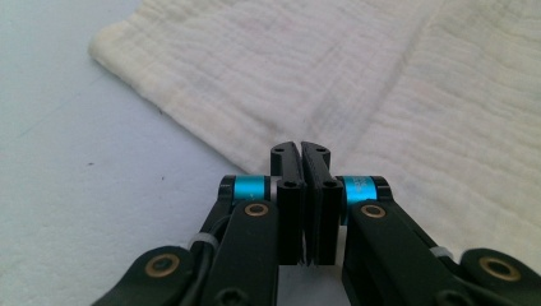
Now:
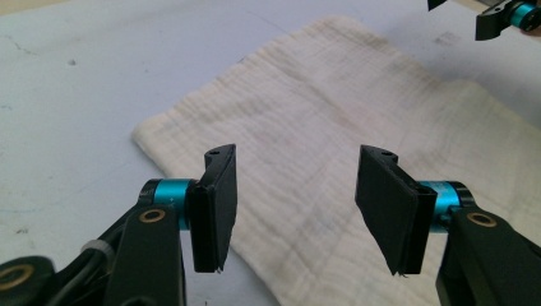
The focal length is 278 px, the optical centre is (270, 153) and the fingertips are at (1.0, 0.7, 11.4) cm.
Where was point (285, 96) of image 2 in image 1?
out of view
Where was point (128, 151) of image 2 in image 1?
[85, 69]
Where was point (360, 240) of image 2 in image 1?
[397, 130]
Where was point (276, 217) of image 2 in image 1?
[275, 110]
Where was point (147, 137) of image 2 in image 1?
[105, 48]
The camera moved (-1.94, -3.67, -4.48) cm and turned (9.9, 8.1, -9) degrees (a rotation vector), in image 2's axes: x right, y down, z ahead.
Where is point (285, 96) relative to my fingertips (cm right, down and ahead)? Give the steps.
Same point in image 1: out of view, so can't triangulate
Estimated depth: about 24.6 cm
Right of the camera = (x - centre x) * depth / focal length = (285 - 270) * 24.6 / 278 = 1.3 cm
Down from the camera = (y - centre y) * depth / focal length = (96 - 153) * 24.6 / 278 = -5.0 cm
From the fingertips = (right, down, depth) - fingertips = (1.3, -5.0, 24.6) - (1.0, 0.7, 11.4) = (0.3, -5.7, 13.2) cm
Would the fingertips close on that exact spot? no
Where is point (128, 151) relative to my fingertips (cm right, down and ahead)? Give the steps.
Same point in image 1: (85, 69)
Lens distortion: small
Corrected for the turn = (85, 69) rotated by (-9.9, -8.1, 9) degrees = (47, 81)
Disparity in x = 47 - 128 = -81 px
Pixels from centre = 47 - 270 = -223 px
Depth = (focal length * move right - pixels from centre * move ahead) / disparity = (278 * (-1.94) - (-223) * (-4.48)) / (-81) = (-539.32 - 999.04) / (-81) = -1538.36 / (-81) = 19.0 cm
Right of the camera = (x - centre x) * depth / focal length = (128 - 270) * 19.0 / 278 = -9.7 cm
Down from the camera = (y - centre y) * depth / focal length = (151 - 153) * 19.0 / 278 = -0.1 cm
From the fingertips = (right, down, depth) - fingertips = (-9.7, -0.1, 19.0) - (1.0, 0.7, 11.4) = (-10.7, -0.8, 7.6) cm
Would the fingertips close on that exact spot? no
